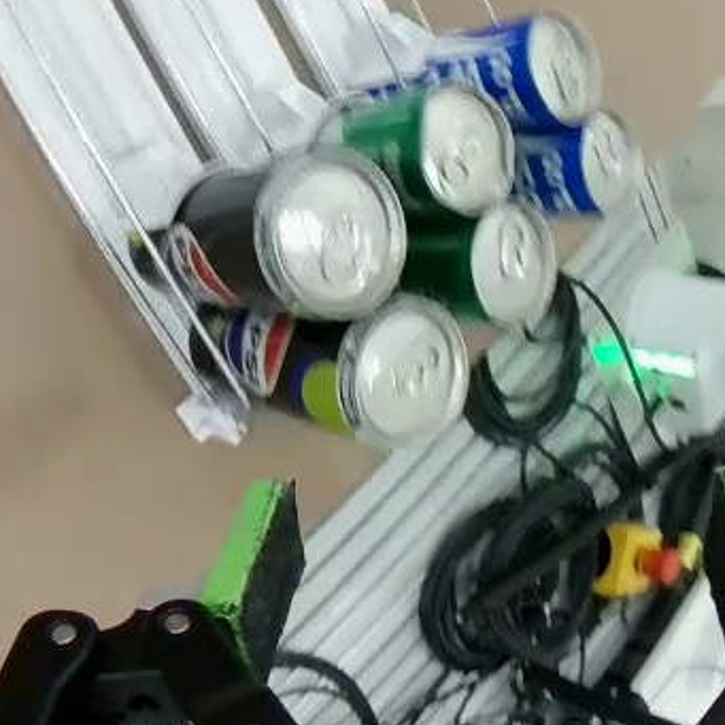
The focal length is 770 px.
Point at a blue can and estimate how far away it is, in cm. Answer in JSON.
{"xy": [575, 171], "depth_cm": 34.3}
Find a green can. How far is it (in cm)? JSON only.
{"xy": [439, 139], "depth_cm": 28.6}
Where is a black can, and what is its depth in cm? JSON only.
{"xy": [300, 234], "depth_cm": 24.5}
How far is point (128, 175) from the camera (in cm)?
34.4
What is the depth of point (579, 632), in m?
0.777
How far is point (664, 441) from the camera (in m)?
0.857
